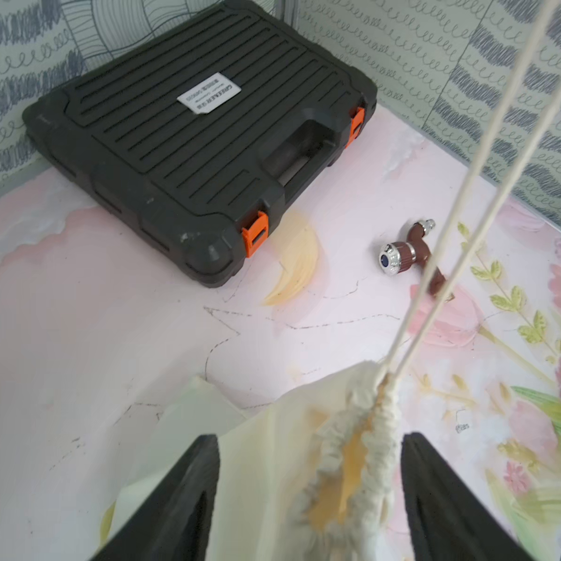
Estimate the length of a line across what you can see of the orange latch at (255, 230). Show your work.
Real size ≈ 3.9 cm
Edges: (244, 244), (267, 218)
Size in the image = sqrt((267 - 244)^2 + (244 - 218)^2) = 35 px
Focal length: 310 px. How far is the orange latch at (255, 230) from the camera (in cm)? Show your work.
Depth = focal length * real size / size in the image = 310 * 3.9 / 35 = 34.5 cm
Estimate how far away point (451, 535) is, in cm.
6.5
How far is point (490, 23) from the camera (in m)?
0.454
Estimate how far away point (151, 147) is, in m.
0.339
